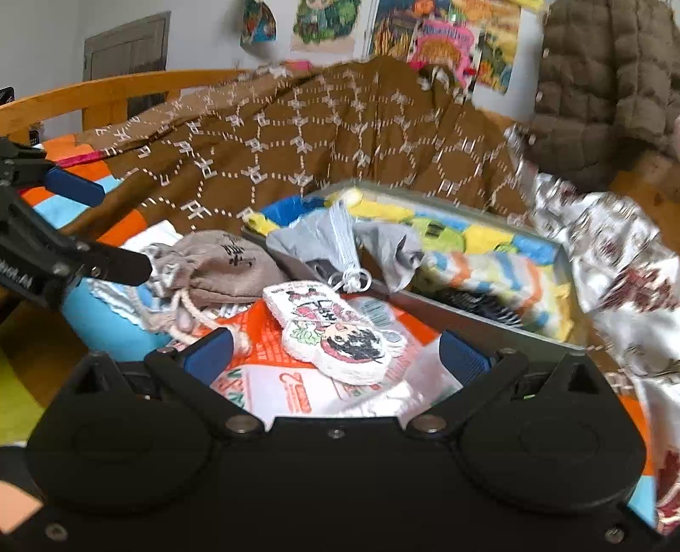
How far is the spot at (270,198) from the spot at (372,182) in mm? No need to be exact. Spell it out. Two hundred fifteen millimetres
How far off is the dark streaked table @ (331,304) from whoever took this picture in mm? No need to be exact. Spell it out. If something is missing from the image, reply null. null
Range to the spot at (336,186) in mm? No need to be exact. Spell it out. Five hundred millimetres
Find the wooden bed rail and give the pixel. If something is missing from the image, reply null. (106,93)
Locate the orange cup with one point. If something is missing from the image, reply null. null
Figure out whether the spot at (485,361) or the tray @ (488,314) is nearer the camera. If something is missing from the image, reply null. The spot at (485,361)
